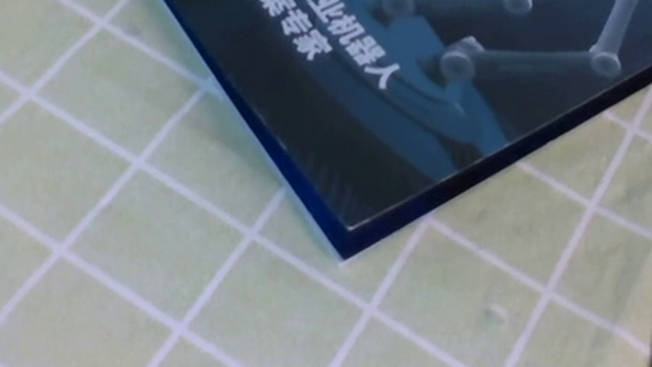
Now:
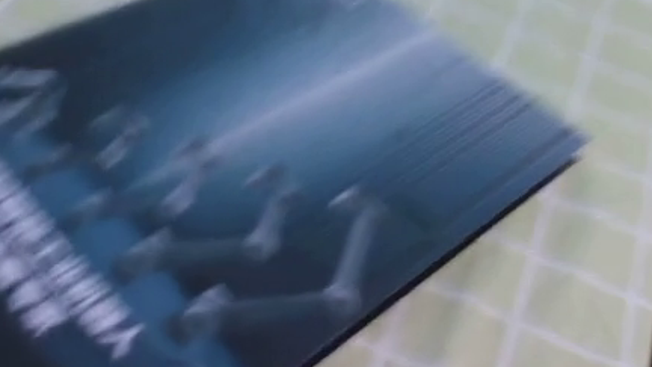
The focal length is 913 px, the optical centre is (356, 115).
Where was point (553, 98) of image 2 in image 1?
out of view
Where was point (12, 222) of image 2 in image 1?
out of view
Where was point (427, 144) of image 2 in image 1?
out of view
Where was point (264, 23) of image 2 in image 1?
out of view
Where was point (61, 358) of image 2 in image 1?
[327, 86]
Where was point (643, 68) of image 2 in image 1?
out of view
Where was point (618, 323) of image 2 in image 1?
out of view
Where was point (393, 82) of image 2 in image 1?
out of view
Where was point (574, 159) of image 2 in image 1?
out of view
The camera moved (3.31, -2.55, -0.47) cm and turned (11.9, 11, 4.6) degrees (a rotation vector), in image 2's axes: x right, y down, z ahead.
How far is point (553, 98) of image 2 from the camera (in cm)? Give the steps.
Match in image 1: out of view, so can't triangulate
Depth by eye ≈ 52.0 cm
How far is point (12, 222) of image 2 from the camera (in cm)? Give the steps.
Match in image 1: out of view, so can't triangulate
Depth by eye ≈ 37.1 cm
